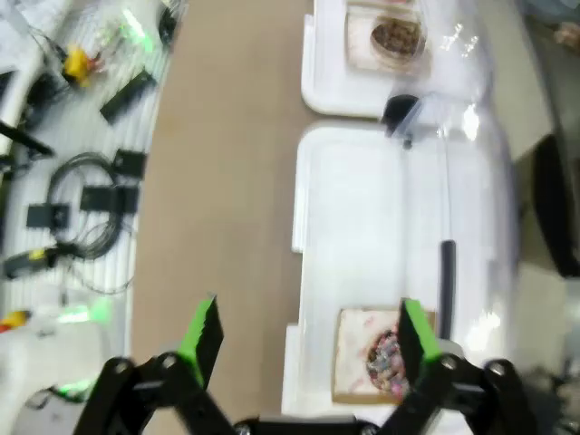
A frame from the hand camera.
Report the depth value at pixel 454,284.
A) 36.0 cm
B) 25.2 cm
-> B) 25.2 cm
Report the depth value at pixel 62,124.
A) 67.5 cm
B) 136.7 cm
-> A) 67.5 cm
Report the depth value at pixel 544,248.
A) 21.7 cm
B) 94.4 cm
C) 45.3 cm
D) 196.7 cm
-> C) 45.3 cm
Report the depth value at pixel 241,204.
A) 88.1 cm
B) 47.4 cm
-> B) 47.4 cm
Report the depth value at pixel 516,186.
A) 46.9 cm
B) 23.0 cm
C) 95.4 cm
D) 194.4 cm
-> A) 46.9 cm
